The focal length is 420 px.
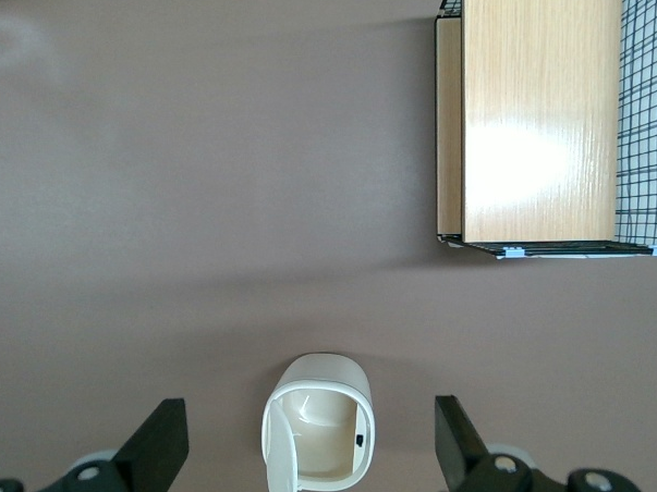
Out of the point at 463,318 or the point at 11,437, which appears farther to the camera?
the point at 11,437

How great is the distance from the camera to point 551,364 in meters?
0.595

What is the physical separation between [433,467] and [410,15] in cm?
65.4

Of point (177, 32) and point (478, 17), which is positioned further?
point (177, 32)

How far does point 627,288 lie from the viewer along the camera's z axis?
1.907 feet

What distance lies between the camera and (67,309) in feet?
2.094

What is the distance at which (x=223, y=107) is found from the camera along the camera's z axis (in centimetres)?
60.3

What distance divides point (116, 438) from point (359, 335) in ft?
1.336

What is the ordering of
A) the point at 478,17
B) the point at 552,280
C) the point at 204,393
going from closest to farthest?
the point at 478,17
the point at 552,280
the point at 204,393

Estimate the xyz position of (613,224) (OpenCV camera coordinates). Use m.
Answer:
(0.302, -0.023, 0.431)

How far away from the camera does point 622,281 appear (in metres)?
0.581

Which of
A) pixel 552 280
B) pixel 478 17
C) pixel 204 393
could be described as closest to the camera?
pixel 478 17

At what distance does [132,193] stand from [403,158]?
1.299ft

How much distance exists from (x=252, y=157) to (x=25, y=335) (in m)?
0.441

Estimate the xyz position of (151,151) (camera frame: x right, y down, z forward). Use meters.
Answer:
(-0.255, -0.136, 0.614)

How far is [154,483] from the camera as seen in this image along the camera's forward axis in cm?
11.5

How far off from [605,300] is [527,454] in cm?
25.2

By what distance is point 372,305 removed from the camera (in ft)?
1.991

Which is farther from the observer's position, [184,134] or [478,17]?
[184,134]

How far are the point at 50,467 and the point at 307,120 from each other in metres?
0.662

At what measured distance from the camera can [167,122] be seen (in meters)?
0.610

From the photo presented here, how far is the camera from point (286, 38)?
1.939ft

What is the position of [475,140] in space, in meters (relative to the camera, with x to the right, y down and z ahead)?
(0.153, -0.110, 0.433)
